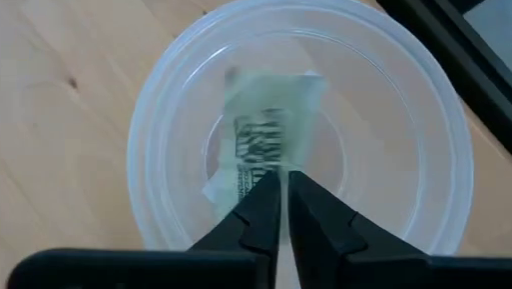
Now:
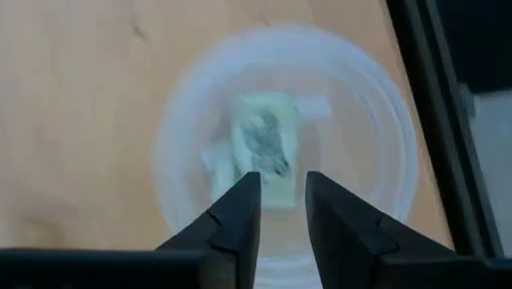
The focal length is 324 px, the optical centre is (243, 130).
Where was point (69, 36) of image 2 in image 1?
[0, 121]
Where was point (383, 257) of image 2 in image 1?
on the gripper
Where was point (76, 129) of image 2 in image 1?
[46, 220]
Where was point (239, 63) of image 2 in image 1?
[197, 72]
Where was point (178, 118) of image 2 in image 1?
[155, 159]
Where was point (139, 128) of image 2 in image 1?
[116, 189]
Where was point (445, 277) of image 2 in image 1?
on the gripper
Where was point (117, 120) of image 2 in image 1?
[88, 190]
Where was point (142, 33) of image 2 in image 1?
[78, 84]
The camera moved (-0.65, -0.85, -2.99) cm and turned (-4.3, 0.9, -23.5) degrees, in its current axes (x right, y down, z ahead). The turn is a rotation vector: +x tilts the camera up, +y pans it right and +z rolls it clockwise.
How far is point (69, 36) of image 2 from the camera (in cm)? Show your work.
Same point in image 1: (0, 121)
Lens distortion: small
With the camera's turn undone = (0, 121) rotated by (4.3, -0.9, 23.5) degrees = (18, -3)
Parallax in x = 18 - 69 = -51 px
Pixels from centre = 18 - 243 = -225 px
Depth = (focal length * move right - pixels from centre * move ahead) / parallax = (324 * (-0.65) - (-225) * (-2.99)) / (-51) = (-210.6 - 672.75) / (-51) = -883.35 / (-51) = 17.3 cm
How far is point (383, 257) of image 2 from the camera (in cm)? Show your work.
Same point in image 1: it moves with the camera, so can't triangulate
Depth by eye ≈ 5.6 cm
